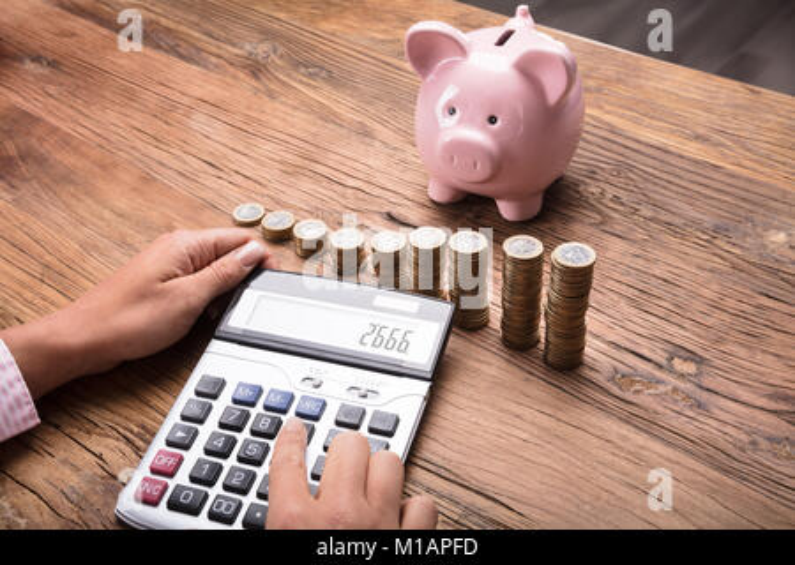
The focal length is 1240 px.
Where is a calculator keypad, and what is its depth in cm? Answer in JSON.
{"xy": [248, 449], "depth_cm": 63.7}
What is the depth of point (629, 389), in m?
0.673
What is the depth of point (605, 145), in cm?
85.3
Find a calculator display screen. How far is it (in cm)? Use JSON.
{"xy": [345, 327], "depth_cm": 69.6}
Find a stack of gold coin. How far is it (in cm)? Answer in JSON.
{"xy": [567, 304], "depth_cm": 65.5}
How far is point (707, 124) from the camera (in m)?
0.862
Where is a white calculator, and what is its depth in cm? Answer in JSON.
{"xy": [283, 380], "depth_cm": 67.4}
